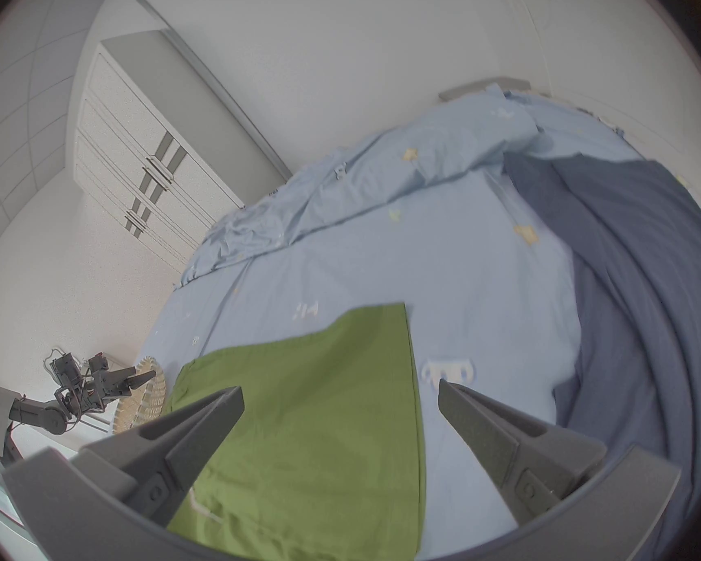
depth check: the surface at (x=479, y=136) beyond the surface at (x=366, y=469)? (Y/N)
Y.
How far apart are the surface at (x=348, y=90) and the surface at (x=479, y=136) in real space, point to point? A rough figure will do.
1.10 m.
The surface at (x=396, y=381) and the surface at (x=348, y=90): how much farther off is the second one? A rough figure will do.
0.78 m.
Which of these two is further from the camera: the surface at (x=447, y=117), the surface at (x=411, y=126)?
The surface at (x=411, y=126).
